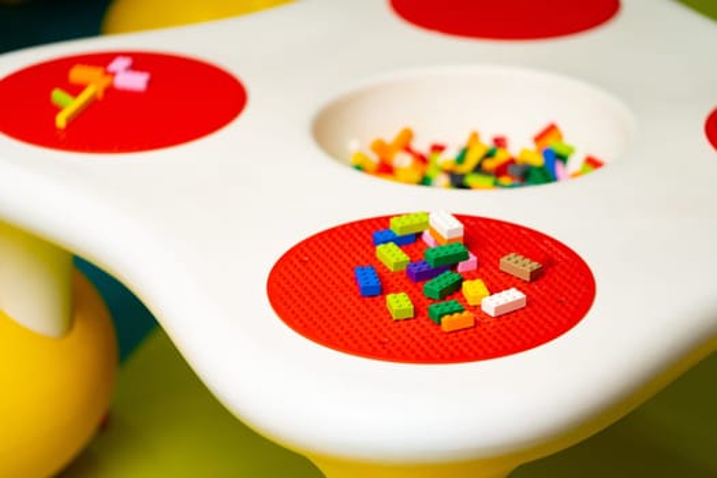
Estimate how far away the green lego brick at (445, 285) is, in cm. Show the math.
Opposite edges: (425, 296), (461, 275)
Physical size ≈ 3.1 cm
Size in pixels = √((461 - 425)² + (296 - 275)²) = 42 px
Focal length ≈ 2030 px
Depth = focal length · physical size / size in pixels = 2030 · 3.1 / 42 = 149.8 cm
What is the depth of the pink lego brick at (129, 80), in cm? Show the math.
Opposite edges: (113, 77), (148, 81)
Physical size ≈ 3.2 cm
Size in pixels = √((148 - 113)² + (81 - 77)²) = 35 px
Depth = focal length · physical size / size in pixels = 2030 · 3.2 / 35 = 185.6 cm
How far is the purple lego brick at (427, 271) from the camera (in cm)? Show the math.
Opposite edges: (406, 273), (449, 266)
Physical size ≈ 3.3 cm
Size in pixels = √((449 - 406)² + (273 - 266)²) = 44 px
Depth = focal length · physical size / size in pixels = 2030 · 3.3 / 44 = 152.2 cm
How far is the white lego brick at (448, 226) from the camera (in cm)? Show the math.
Opposite edges: (428, 224), (463, 225)
Physical size ≈ 2.7 cm
Size in pixels = √((463 - 428)² + (225 - 224)²) = 35 px
Depth = focal length · physical size / size in pixels = 2030 · 2.7 / 35 = 156.6 cm
